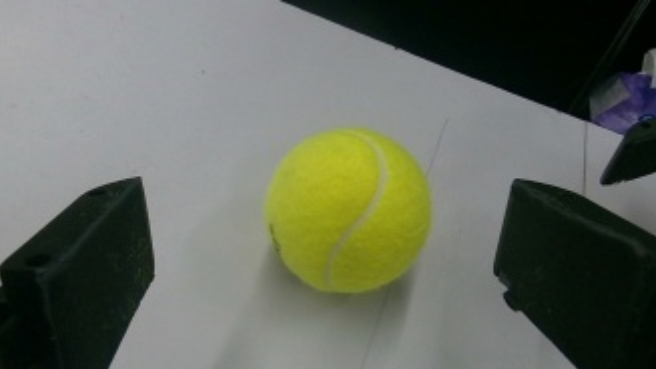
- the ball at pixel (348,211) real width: 63 millimeters
